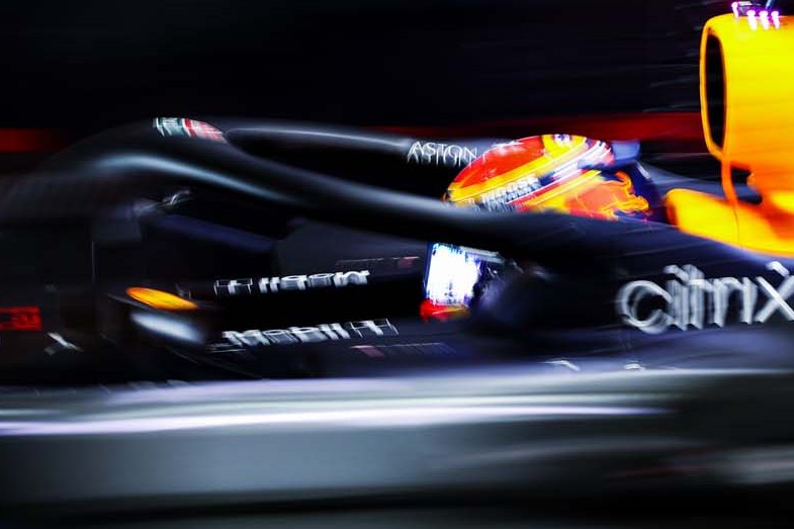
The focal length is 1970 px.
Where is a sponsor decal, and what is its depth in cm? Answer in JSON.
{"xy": [305, 335], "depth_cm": 260.4}
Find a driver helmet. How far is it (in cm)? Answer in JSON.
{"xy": [537, 191], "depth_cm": 276.8}
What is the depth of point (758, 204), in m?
2.879
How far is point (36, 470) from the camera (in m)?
1.607
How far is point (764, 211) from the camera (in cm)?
286.0
